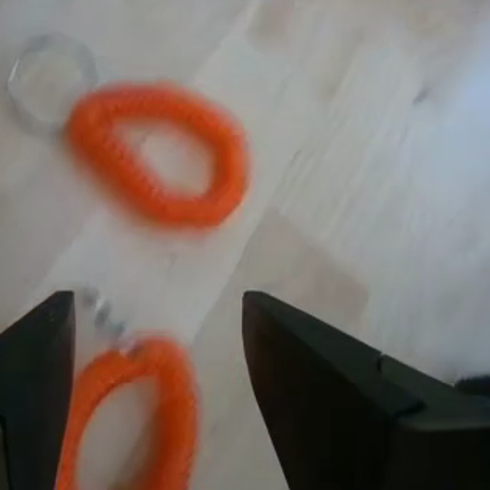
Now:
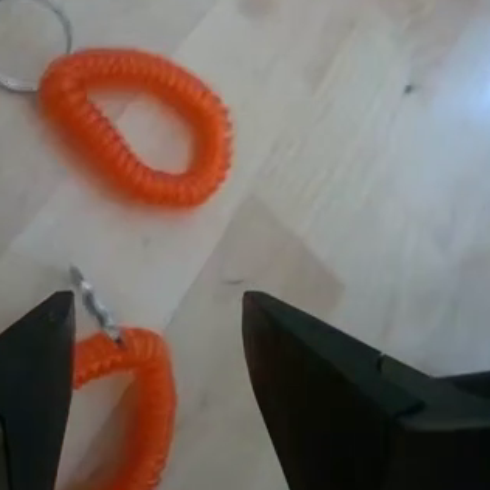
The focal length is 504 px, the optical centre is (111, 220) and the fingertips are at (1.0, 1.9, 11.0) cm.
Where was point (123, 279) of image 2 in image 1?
[151, 296]
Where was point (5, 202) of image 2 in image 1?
[42, 232]
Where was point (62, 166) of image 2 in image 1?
[93, 194]
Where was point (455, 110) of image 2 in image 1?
[469, 114]
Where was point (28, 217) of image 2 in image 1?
[65, 244]
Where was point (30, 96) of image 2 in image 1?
[60, 133]
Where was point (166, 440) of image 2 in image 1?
[194, 444]
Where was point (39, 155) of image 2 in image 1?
[72, 185]
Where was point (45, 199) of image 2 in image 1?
[79, 226]
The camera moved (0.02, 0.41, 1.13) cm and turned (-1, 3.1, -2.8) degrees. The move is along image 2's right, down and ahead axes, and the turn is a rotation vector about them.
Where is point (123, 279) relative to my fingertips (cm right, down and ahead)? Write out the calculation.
In image 1: (151, 296)
Lens distortion: small
Corrected for the turn = (151, 296) rotated by (1, -3.1, 2.8) degrees = (120, 288)
Shift in y = 288 - 279 = 9 px, too small to triangulate
Depth by eye ≈ 13.5 cm
Right of the camera = (x - centre x) * depth / focal length = (123 - 111) * 13.5 / 504 = 0.3 cm
Down from the camera = (y - centre y) * depth / focal length = (279 - 220) * 13.5 / 504 = 1.6 cm
Offset = (right, down, depth) - fingertips = (0.3, 1.6, 13.5) - (1.0, 1.9, 11.0) = (-0.7, -0.3, 2.5) cm
Is that point where the fingertips would close? no
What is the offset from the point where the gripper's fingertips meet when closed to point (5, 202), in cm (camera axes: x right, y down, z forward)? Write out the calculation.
In image 1: (42, 232)
Lens distortion: small
Corrected for the turn = (42, 232) rotated by (1, -3.1, 2.8) degrees = (14, 219)
Shift in y = 219 - 202 = 17 px
Pixels from centre = 219 - 220 = -1 px
Depth = (focal length * move down - pixels from centre * move ahead) / shift = (504 * 0.41 - (-1) * 1.13) / 17 = (206.64 - (-1.13)) / 17 = 207.77 / 17 = 12.2 cm
Right of the camera = (x - centre x) * depth / focal length = (5 - 111) * 12.2 / 504 = -2.6 cm
Down from the camera = (y - centre y) * depth / focal length = (202 - 220) * 12.2 / 504 = -0.4 cm
Offset = (right, down, depth) - fingertips = (-2.6, -0.4, 12.2) - (1.0, 1.9, 11.0) = (-3.6, -2.3, 1.2) cm
Is that point where the fingertips would close? no
